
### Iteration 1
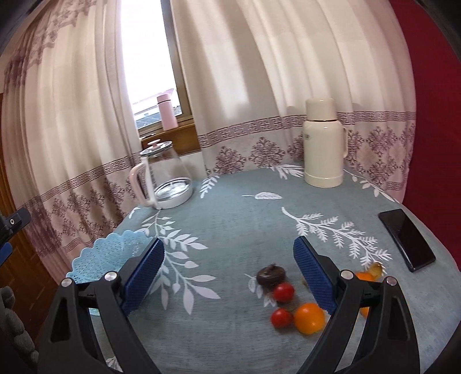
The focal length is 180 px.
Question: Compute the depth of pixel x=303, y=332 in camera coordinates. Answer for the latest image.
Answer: 140 mm.


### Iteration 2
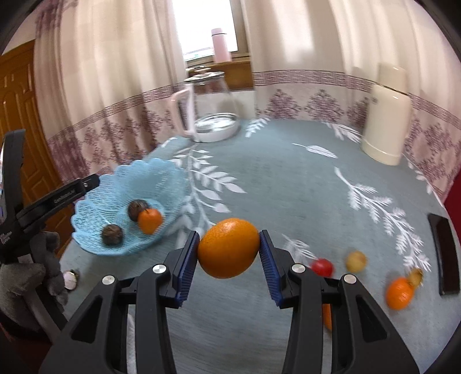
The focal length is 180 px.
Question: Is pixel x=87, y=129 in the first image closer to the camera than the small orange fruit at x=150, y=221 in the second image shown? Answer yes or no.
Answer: No.


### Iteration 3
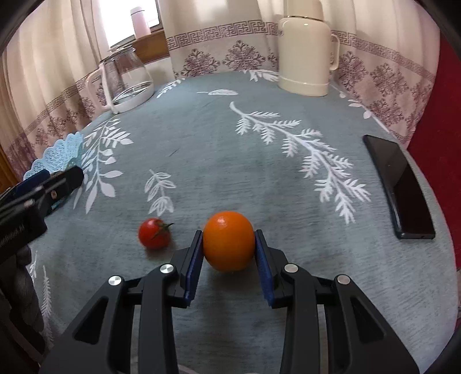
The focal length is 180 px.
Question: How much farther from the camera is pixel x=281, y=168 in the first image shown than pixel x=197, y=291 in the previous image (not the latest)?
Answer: 420 mm.


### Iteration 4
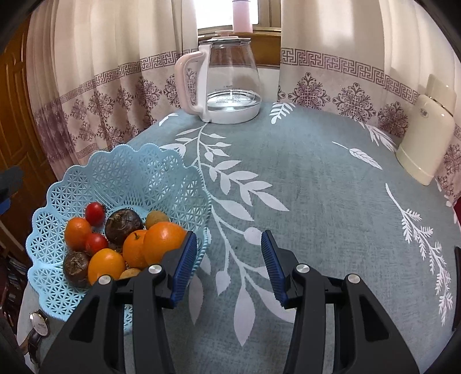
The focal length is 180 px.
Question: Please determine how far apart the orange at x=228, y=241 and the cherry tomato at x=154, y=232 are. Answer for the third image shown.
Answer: 67 mm.

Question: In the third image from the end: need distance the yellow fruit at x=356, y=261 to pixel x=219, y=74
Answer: 484 mm.

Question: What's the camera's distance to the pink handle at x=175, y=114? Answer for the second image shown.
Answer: 411 mm.

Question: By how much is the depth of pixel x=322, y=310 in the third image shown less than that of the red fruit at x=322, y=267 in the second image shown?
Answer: 66 mm.

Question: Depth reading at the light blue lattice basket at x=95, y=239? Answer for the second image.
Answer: 218 mm.

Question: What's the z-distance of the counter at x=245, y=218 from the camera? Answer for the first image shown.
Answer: 398 mm.

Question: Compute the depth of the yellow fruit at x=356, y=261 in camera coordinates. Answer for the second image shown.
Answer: 149 mm.

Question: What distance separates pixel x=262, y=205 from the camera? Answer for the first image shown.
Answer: 426 mm.

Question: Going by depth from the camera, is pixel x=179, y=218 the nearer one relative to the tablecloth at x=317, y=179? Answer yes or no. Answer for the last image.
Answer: Yes.

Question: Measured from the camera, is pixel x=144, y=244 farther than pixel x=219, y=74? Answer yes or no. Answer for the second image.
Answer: No.

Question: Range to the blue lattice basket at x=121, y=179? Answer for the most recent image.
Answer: 201 mm.

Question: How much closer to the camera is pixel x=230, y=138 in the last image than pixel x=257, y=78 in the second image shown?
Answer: 185 mm.

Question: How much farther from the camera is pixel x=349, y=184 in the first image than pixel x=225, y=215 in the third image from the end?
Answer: 155 mm.

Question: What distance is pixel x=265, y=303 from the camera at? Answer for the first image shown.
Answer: 205 mm.

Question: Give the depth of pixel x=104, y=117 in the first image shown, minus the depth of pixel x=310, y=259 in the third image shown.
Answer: 462 mm.

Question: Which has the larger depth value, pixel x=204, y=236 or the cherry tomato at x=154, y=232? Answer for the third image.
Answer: The cherry tomato at x=154, y=232.

